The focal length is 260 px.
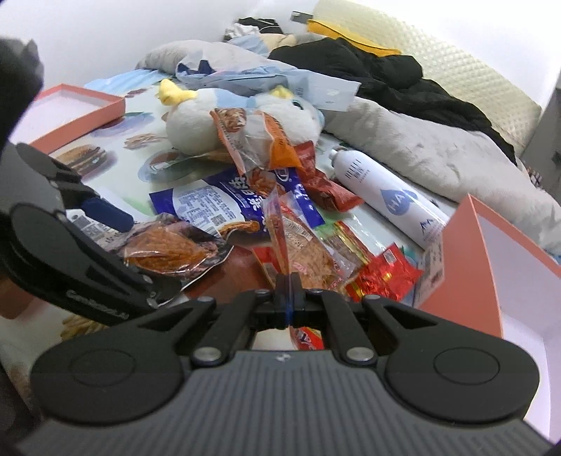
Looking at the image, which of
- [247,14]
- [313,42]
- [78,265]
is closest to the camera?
[78,265]

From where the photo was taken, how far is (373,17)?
1314 millimetres

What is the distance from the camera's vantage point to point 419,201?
322 mm

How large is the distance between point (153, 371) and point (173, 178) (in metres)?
0.29

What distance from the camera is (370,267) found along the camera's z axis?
0.876 feet

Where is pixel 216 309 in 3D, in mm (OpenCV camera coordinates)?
(-24, 33, 87)

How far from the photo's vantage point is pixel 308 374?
0.163ft

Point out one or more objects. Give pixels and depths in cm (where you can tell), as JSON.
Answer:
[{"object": "white spray can", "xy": [386, 196], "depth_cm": 33.9}, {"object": "orange tray", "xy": [77, 109], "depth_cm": 37.8}, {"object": "clear orange-red snack packet", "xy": [302, 246]}, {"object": "orange box", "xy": [498, 267], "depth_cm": 25.7}]

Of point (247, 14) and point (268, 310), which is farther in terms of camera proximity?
point (247, 14)

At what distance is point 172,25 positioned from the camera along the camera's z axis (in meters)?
1.06

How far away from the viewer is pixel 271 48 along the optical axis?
1102 millimetres

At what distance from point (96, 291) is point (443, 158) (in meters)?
0.61

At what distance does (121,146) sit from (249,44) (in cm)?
98.7

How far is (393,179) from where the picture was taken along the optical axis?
345mm

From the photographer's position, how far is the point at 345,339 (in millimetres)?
62

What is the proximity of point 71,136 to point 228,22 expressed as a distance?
1.68 metres

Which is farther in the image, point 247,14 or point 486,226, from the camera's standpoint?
point 247,14

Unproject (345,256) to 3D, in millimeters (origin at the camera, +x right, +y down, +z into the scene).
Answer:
(67, 44, 279)
